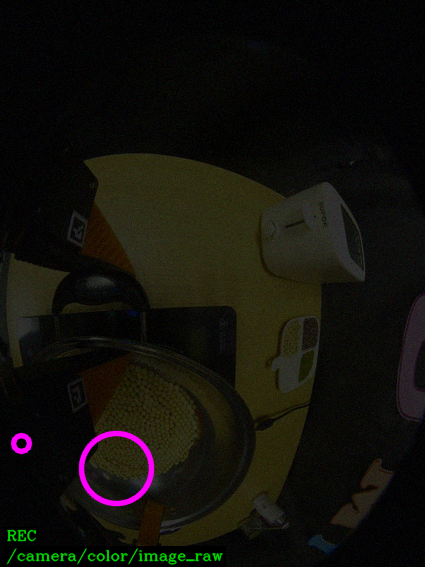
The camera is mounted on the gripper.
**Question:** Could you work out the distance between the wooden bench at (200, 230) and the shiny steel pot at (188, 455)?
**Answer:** 30.4 cm

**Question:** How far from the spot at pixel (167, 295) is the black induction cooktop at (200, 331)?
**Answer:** 6.7 cm

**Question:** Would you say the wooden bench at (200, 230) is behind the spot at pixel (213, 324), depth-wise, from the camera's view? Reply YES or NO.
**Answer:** YES

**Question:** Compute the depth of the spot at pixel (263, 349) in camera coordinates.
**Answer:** 31.0 cm

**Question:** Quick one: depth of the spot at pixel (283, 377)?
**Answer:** 31.4 cm

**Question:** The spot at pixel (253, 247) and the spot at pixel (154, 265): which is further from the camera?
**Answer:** The spot at pixel (253, 247)

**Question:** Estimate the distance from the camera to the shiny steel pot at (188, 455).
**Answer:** 15.3 cm

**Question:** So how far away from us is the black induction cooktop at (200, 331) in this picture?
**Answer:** 22.6 cm

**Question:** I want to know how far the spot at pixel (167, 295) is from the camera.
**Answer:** 23.8 cm

